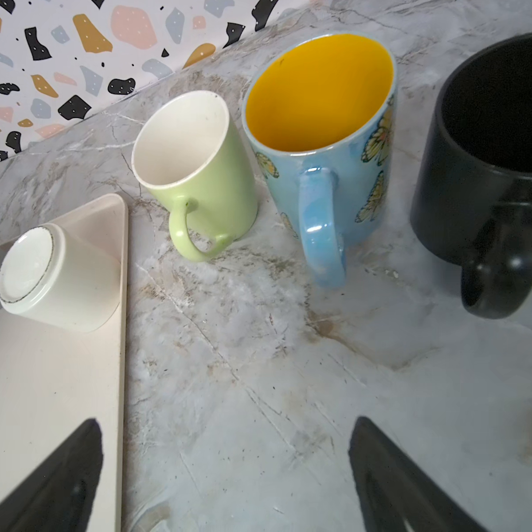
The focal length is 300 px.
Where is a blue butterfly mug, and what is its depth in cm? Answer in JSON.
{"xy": [320, 100], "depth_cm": 20.7}
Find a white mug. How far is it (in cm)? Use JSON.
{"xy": [60, 278], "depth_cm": 25.5}
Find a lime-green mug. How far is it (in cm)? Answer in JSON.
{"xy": [190, 159], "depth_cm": 26.5}
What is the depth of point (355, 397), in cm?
20.4
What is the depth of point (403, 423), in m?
0.189
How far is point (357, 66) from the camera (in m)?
0.178
